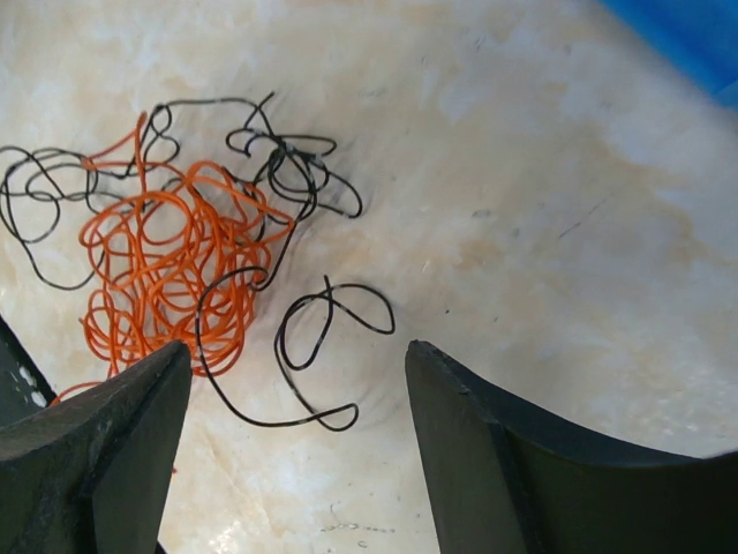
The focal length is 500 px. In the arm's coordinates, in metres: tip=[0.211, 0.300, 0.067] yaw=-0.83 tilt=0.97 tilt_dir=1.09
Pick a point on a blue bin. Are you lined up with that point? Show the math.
Blue bin: at (729, 40)
Spot straight below the gripper: (361, 335)
Offset right in the picture ≈ 0.104 m
Offset up in the picture ≈ 0.073 m
Picture right, in the arm's axes = (cos(yaw), sin(yaw)) = (cos(-0.83), sin(-0.83)) = (0.675, -0.738)
Picture up, in the arm's axes = (-sin(yaw), cos(yaw)) = (0.738, 0.675)
Move = offset right × picture right + offset up × picture up = 0.104 × (0.675, -0.738) + 0.073 × (0.738, 0.675) = (0.124, -0.027) m
New position = tip + move = (0.211, 0.300) + (0.124, -0.027) = (0.335, 0.273) m
Length of the move = √(0.124² + (-0.027)²) = 0.127 m
Lined up (within 0.02 m)? 0.127 ≥ 0.02, so no
